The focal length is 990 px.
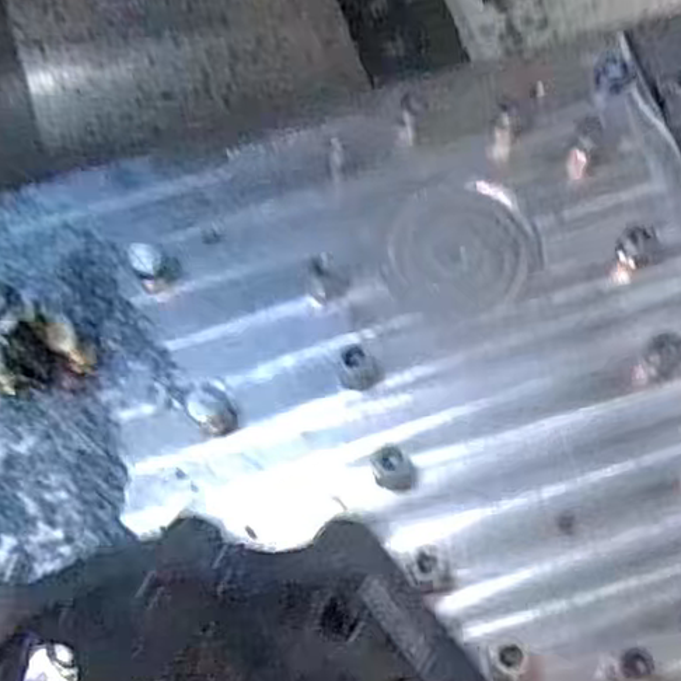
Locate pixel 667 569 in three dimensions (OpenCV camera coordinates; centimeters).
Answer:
(20.8, 14.5, 60.4)

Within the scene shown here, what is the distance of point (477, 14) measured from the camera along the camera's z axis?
4.903 ft

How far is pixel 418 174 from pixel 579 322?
6.32 inches

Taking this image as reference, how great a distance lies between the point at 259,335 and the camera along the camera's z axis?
69.5 cm

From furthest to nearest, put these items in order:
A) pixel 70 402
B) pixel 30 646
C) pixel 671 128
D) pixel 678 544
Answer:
pixel 671 128, pixel 70 402, pixel 678 544, pixel 30 646

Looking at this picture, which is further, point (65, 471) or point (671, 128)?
point (671, 128)

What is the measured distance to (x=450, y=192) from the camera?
0.729 meters

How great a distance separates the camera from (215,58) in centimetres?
131.3

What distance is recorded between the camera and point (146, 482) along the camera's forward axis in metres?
0.649

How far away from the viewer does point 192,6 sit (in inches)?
52.52

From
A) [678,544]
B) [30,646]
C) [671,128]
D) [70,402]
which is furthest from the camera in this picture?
[671,128]

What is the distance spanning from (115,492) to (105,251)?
0.170m

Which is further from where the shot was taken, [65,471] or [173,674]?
[65,471]

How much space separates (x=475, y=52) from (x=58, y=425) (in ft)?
3.233

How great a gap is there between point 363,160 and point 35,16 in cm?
71.8

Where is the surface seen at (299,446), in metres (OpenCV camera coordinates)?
(-0.027, 0.071, 0.652)

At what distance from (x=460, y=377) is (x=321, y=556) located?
31.0cm

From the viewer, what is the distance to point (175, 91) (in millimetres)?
1295

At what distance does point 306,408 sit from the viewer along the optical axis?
0.661 metres

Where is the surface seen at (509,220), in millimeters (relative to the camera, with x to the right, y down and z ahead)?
(122, -84, 720)

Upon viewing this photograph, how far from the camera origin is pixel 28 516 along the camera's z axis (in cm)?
64.5

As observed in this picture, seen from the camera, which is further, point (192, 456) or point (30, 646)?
point (192, 456)

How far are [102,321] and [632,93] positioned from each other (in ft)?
1.363
